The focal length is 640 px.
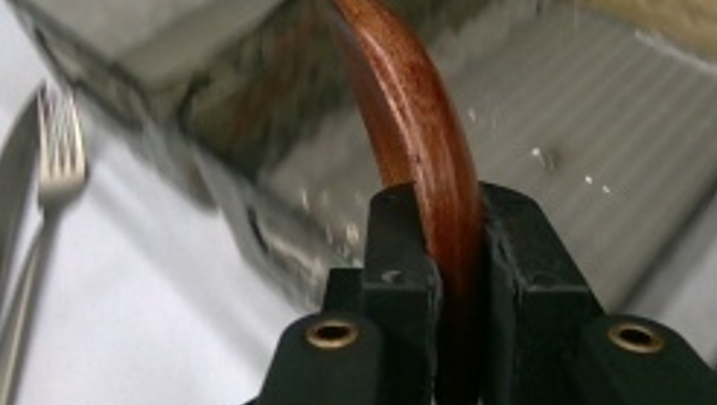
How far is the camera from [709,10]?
1.034 feet

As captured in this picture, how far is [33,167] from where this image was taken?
33.2 centimetres

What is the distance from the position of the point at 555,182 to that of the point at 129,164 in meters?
0.210

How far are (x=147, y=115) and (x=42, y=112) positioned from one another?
13.5 cm

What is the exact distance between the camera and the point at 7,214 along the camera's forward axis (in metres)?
0.310

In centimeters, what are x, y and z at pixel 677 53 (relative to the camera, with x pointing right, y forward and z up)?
(16.8, 32.4, 7.8)

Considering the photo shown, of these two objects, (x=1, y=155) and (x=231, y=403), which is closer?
(x=231, y=403)

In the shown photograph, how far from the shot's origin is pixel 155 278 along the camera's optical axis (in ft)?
0.911

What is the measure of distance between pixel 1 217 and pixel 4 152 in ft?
0.155

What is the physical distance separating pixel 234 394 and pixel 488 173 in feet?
0.472

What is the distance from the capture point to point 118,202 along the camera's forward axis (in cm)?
31.0

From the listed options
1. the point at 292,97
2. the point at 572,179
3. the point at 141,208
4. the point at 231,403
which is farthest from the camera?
the point at 141,208

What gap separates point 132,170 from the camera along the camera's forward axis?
1.064 feet

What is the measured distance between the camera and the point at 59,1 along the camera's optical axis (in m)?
0.348

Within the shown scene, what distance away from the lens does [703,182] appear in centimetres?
26.9

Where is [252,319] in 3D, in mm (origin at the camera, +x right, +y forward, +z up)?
(-42, 258, -47)

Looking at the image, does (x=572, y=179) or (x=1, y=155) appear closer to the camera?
(x=572, y=179)

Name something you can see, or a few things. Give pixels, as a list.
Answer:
- spoon (400,85)
